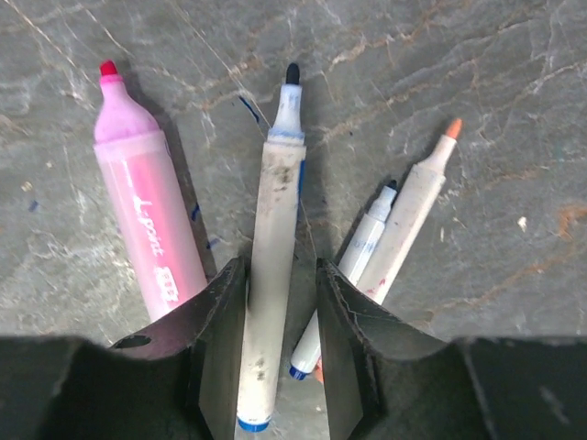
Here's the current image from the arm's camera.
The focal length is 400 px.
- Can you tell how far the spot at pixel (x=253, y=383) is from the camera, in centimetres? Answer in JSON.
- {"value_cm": 14.7}
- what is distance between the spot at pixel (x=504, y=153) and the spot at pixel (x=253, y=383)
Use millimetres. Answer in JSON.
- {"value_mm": 129}
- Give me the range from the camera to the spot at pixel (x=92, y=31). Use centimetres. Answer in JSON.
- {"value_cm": 13.0}
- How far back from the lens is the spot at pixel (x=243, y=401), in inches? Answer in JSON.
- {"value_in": 5.9}
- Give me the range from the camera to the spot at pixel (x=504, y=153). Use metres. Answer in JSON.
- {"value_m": 0.151}
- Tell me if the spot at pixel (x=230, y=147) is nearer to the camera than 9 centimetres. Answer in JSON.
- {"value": false}
